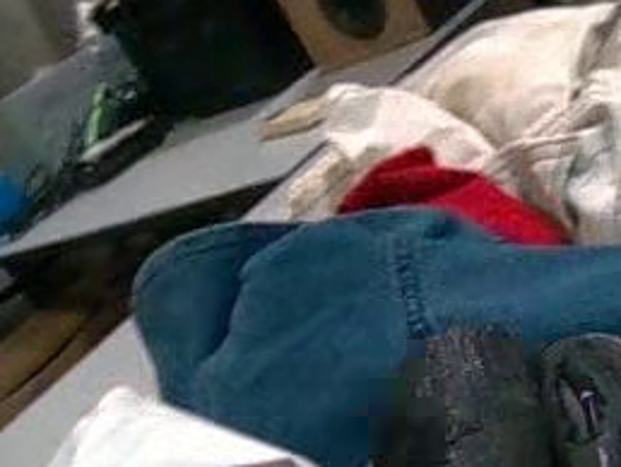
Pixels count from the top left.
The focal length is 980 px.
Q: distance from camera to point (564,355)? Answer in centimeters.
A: About 8.4 centimeters.
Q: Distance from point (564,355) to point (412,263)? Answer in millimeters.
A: 284 millimeters or so.
